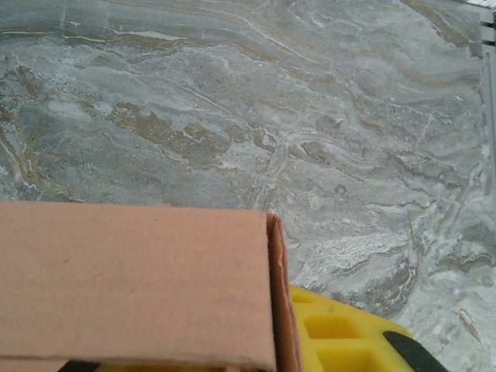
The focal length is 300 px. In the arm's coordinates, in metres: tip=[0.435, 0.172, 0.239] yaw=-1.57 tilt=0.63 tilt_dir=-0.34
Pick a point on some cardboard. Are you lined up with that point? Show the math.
Cardboard: pixel (105, 283)
Spot straight below the gripper: (200, 253)
Gap right in the picture ≈ -0.039 m
Gap up in the picture ≈ 0.011 m (measured parallel to the ground, though from here the point appears below the landing spot)
Picture right, in the arm's axes = (cos(yaw), sin(yaw)) = (cos(-1.57), sin(-1.57)) = (0.001, -1.000)
Picture up, in the arm's axes = (-sin(yaw), cos(yaw)) = (1.000, 0.001)
Move = gap right · picture right + gap up · picture up = -0.039 · (0.001, -1.000) + 0.011 · (1.000, 0.001) = (0.011, 0.039) m
New position = tip + move = (0.435, 0.172) + (0.011, 0.039) = (0.446, 0.211) m
Length of the move = √(0.011² + 0.039²) = 0.041 m
Lined up (within 0.02 m)? 0.041 ≥ 0.02, so no
